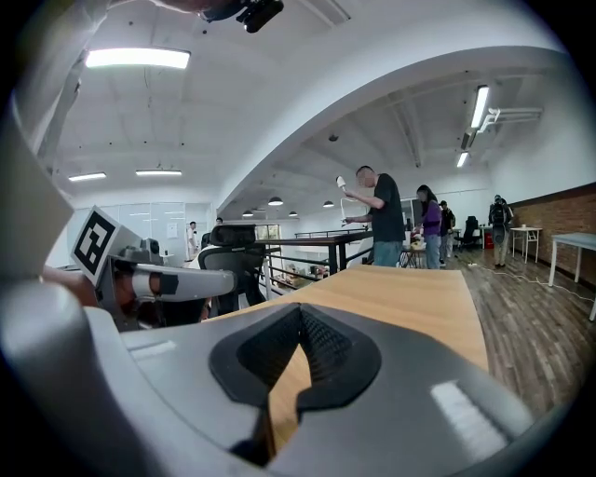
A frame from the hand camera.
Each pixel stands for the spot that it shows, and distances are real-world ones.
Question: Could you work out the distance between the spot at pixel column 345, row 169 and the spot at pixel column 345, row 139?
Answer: 6.5 ft

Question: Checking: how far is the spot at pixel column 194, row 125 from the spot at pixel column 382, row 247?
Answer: 14.5 ft

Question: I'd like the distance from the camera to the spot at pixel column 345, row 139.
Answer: 11.4 ft

